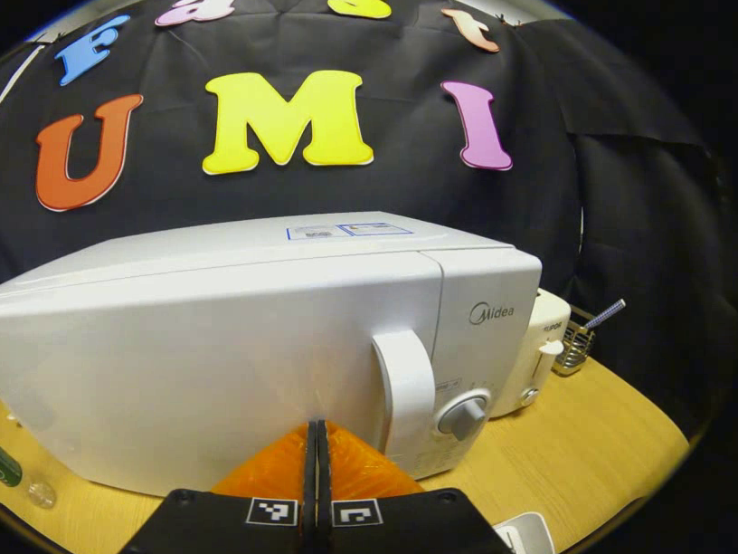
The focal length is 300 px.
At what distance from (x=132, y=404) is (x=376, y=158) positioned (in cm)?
60.1

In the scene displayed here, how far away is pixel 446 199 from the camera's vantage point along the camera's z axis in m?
0.613

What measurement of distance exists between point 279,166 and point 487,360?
1.720 feet

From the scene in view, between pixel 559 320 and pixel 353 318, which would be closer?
pixel 353 318

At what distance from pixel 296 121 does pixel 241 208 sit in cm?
23.5

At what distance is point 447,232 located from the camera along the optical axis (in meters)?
0.190

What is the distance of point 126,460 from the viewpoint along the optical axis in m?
0.095

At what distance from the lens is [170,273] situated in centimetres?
9.5

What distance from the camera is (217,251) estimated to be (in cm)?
12.6

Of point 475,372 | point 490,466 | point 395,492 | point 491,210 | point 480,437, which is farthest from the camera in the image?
point 491,210

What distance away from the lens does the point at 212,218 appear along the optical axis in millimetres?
476

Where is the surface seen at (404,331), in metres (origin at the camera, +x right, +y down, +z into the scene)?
(0.016, 0.026, 0.120)

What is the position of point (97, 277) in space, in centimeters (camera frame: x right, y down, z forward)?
(-12.5, -0.3, 9.0)

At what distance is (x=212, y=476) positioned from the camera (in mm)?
117

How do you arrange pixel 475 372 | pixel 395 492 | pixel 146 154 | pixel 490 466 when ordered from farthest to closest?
pixel 146 154 > pixel 490 466 > pixel 475 372 > pixel 395 492

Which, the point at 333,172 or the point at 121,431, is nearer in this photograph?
the point at 121,431

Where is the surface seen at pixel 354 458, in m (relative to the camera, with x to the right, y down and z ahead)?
(-0.003, 0.082, 0.094)

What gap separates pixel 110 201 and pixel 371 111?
579 mm

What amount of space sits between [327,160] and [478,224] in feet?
1.232

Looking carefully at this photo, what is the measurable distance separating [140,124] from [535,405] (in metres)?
0.865

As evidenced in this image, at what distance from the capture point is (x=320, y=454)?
95mm

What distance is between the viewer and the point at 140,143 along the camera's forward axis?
1.240ft

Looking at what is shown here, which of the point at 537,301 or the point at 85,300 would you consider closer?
the point at 85,300
